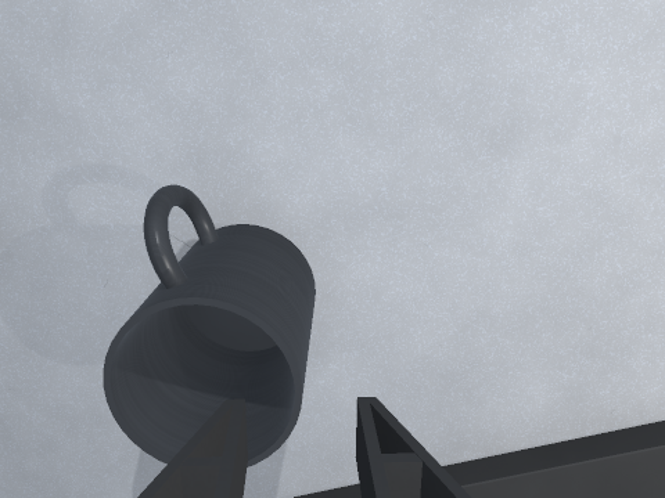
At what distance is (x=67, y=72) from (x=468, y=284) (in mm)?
248

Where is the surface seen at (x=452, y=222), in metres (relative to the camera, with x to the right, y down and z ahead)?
(0.066, -0.015, 0.307)

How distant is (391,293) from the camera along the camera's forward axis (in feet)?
1.05

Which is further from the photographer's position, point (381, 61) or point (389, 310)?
point (389, 310)

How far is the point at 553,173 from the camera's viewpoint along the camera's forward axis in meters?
0.30

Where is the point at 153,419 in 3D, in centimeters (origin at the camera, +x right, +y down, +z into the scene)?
(-8.0, 7.6, 24.3)

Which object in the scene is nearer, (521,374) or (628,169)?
(628,169)

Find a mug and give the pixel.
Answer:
[212,342]

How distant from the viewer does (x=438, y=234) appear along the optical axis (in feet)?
1.01

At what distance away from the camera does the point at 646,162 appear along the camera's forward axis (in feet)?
0.97

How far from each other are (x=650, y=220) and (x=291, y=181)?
0.20m

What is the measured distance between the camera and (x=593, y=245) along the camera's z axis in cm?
30.9

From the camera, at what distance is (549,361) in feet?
1.09

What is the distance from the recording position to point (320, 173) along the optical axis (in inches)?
11.80

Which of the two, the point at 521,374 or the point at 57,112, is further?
the point at 521,374

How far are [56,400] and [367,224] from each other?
23.0 centimetres

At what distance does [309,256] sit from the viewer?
12.38 inches

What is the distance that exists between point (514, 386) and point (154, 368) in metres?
0.21
